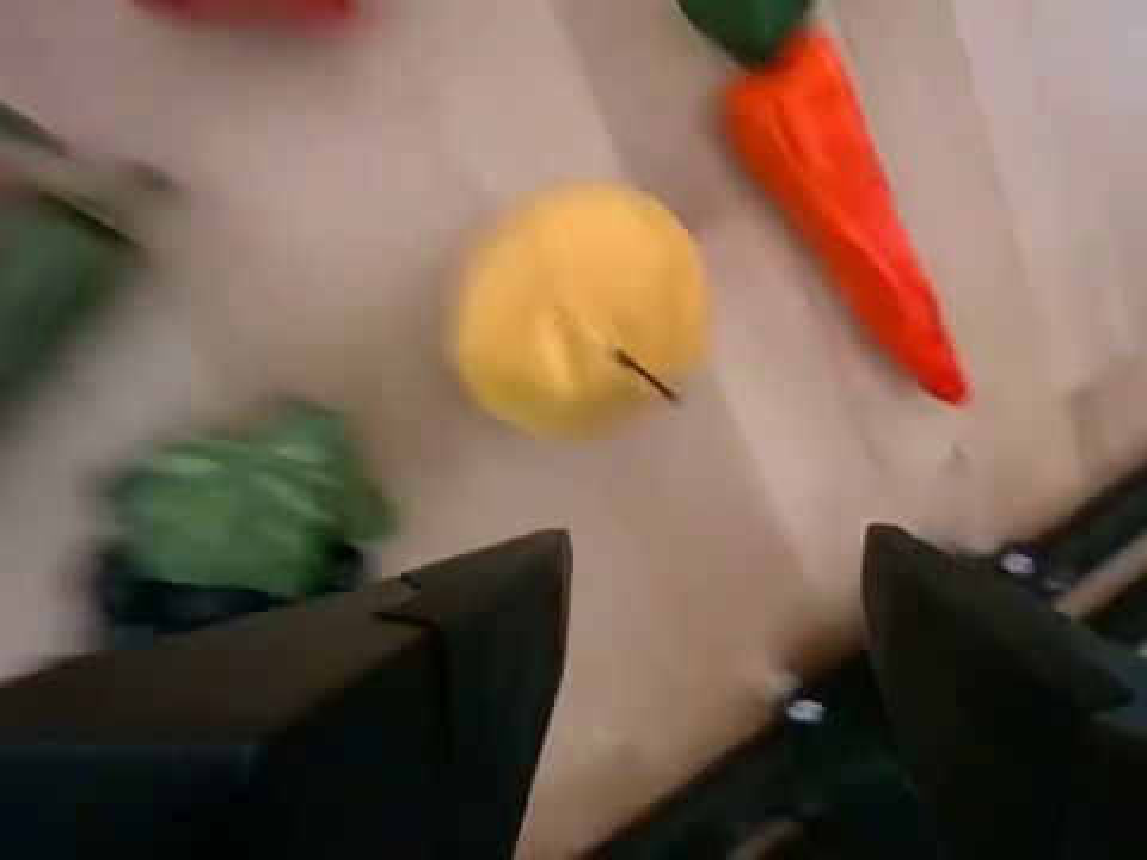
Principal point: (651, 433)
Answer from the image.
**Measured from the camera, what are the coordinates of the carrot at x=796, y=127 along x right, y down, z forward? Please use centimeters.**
4.5, -9.4, 23.8

